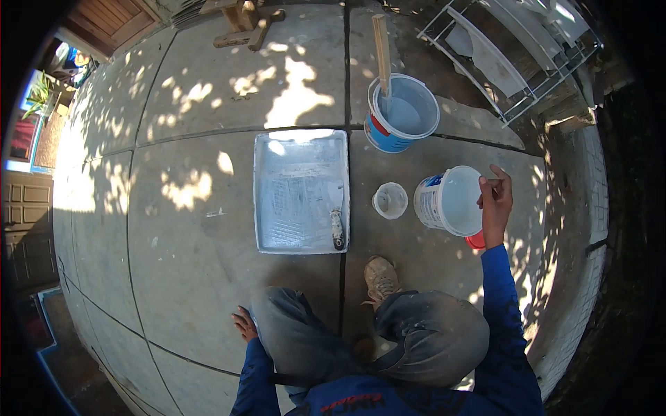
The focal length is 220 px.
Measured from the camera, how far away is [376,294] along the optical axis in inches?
23.68

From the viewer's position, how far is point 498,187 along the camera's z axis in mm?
349

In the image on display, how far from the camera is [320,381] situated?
1.286 ft

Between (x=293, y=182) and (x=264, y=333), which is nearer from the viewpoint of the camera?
(x=264, y=333)

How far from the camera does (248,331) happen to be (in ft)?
1.90

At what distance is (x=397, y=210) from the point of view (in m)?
0.56

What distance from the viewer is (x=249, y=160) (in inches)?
25.66

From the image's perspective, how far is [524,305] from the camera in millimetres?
656

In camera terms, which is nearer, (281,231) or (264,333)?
(264,333)

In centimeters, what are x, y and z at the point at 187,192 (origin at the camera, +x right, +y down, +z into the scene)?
(-52.9, -6.5, 64.9)

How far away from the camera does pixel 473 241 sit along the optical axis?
25.46 inches

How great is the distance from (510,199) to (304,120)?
62.5 cm

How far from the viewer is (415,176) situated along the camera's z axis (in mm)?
655

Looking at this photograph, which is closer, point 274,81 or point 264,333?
point 264,333

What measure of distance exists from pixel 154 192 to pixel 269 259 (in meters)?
0.57

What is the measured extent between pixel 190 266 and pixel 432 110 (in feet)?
3.08

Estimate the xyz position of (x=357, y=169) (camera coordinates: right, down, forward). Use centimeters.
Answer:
(8.1, -12.7, 66.7)

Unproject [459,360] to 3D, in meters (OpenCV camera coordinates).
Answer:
(0.180, 0.213, 0.205)

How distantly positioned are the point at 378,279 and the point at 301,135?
1.649ft

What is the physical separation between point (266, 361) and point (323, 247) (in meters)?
0.37

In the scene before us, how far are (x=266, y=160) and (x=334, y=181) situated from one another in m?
0.23
